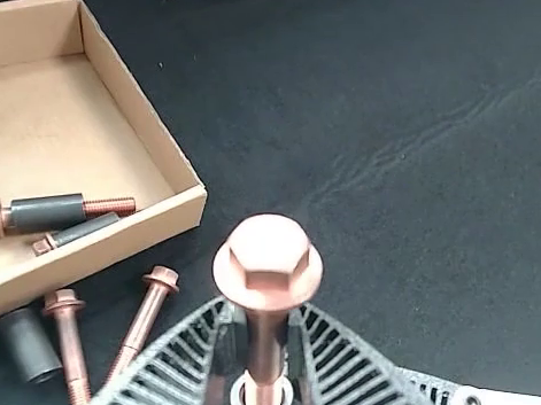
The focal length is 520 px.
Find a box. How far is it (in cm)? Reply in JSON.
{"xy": [58, 121], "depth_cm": 31.4}
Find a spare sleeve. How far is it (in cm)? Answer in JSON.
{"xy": [25, 344], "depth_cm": 24.7}
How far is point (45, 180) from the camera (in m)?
0.29
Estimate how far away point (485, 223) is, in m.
0.40
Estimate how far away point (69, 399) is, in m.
0.25
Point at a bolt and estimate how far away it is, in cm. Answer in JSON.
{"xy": [265, 271], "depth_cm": 10.5}
